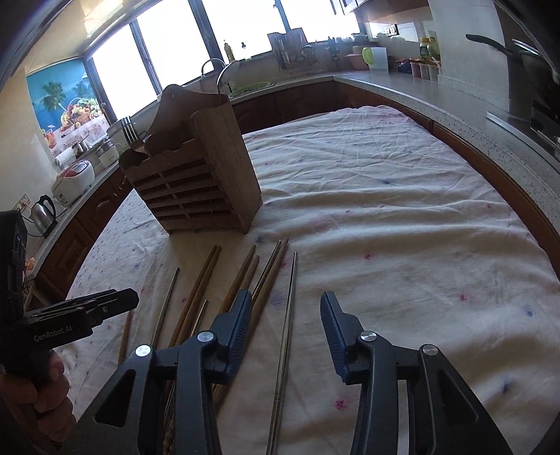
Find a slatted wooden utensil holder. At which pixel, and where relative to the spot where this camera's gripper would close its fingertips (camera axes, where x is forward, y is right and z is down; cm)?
(200, 175), offset (6.1, -8.2, -9.8)

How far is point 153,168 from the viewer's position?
0.19m

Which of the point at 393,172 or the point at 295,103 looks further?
the point at 295,103

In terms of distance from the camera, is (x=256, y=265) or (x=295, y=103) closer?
(x=256, y=265)

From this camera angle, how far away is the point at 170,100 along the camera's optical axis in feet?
0.63

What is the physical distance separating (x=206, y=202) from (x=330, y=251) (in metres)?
0.14

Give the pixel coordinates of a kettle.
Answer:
(44,210)

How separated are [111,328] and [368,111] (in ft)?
2.10

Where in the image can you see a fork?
(130, 131)

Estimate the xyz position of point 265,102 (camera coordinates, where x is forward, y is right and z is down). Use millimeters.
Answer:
(1106, -115, -831)

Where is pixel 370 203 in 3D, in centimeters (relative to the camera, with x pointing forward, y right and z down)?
(21.2, 9.1, -3.8)

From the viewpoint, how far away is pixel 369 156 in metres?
0.28

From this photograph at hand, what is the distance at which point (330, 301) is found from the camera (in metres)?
0.11

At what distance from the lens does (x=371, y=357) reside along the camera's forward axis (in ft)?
0.22

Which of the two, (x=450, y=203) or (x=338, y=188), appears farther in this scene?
(x=338, y=188)

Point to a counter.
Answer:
(455, 98)

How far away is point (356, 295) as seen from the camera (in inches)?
5.91

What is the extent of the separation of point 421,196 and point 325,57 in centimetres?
156.9

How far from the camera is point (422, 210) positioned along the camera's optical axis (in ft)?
0.60

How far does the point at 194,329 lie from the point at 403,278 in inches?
6.94

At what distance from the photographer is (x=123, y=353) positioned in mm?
154
